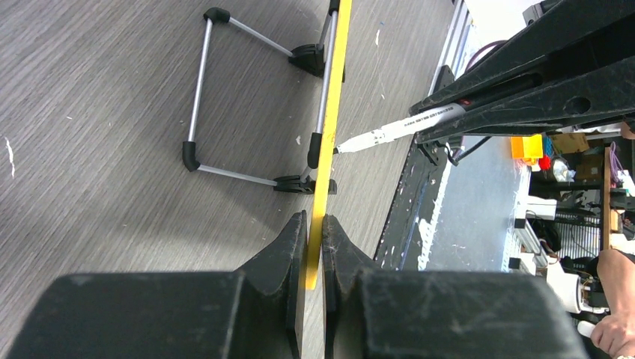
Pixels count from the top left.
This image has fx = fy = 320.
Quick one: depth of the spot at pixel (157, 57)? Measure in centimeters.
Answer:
approx. 26.9 cm
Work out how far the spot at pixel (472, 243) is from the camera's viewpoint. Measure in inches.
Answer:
approx. 26.5 in
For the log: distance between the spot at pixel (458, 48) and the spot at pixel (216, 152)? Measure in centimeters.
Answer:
approx. 60.4 cm
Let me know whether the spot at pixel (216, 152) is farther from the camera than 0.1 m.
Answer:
yes
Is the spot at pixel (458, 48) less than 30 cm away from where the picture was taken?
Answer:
no
